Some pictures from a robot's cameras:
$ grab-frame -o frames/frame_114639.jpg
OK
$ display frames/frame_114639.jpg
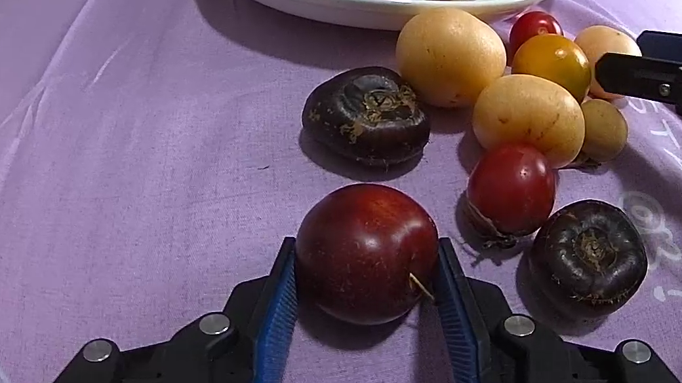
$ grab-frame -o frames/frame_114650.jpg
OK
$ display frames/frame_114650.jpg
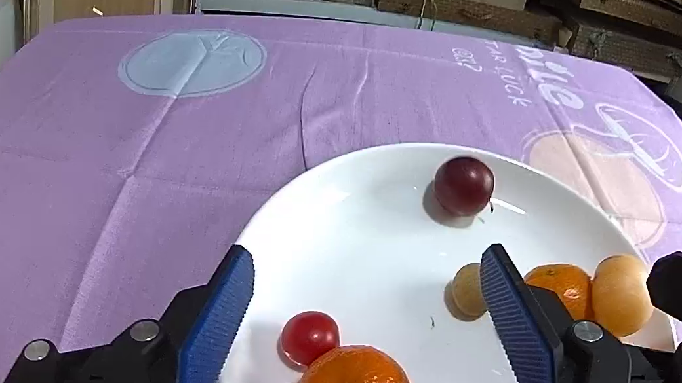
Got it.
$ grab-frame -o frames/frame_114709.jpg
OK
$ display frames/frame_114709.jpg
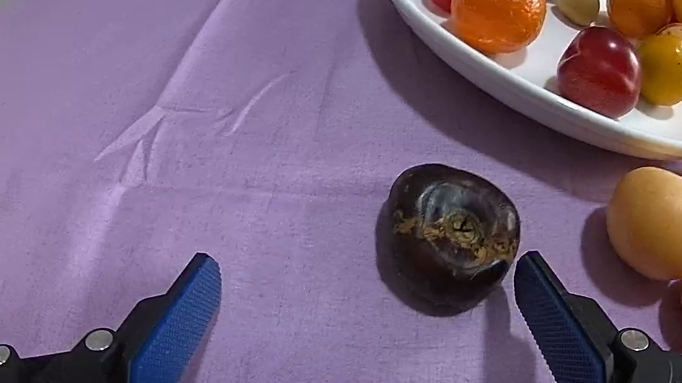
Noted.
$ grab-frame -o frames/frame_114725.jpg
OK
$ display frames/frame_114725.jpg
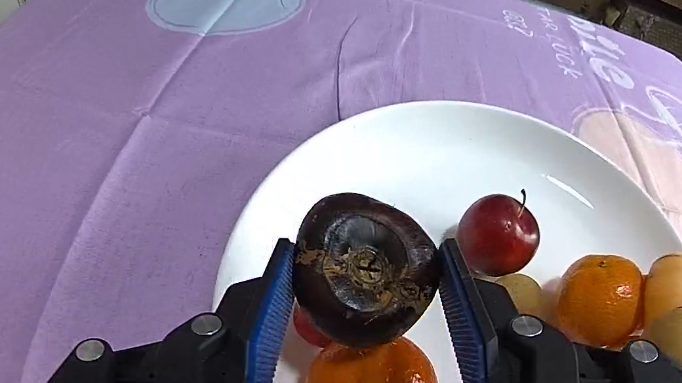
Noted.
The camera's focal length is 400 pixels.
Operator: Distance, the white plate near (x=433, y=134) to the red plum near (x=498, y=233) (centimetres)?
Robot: Around 8.0cm.
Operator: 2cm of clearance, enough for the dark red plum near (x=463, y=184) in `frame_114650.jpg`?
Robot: no
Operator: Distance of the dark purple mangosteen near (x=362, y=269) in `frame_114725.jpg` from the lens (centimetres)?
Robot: Roughly 10.9cm from the viewpoint.
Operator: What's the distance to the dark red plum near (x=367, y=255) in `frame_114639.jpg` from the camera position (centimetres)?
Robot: Approximately 9.6cm.
